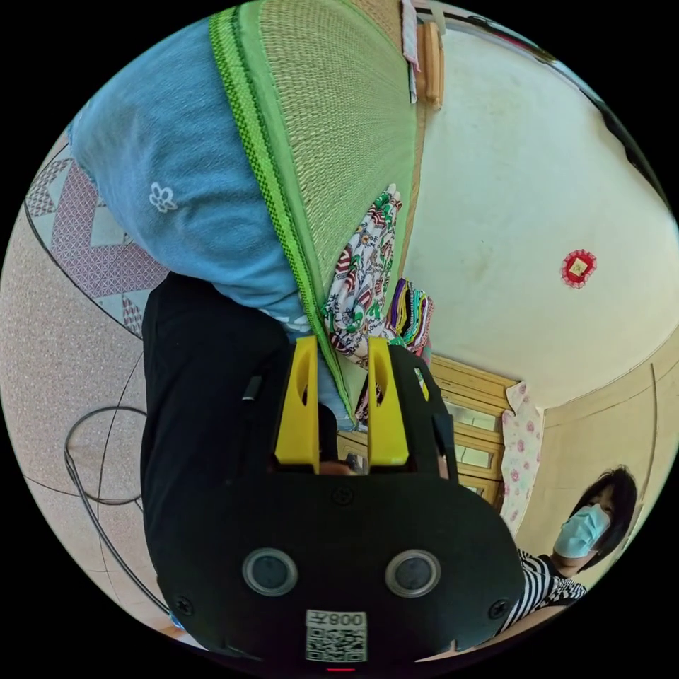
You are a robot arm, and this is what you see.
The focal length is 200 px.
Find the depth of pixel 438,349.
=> about 2.08 m
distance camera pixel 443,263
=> about 1.25 m
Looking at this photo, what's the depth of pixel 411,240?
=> about 1.21 m
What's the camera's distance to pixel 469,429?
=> about 1.76 m
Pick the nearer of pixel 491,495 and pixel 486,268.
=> pixel 486,268
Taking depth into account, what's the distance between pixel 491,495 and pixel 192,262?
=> about 2.71 m
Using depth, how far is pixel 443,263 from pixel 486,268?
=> about 0.32 m
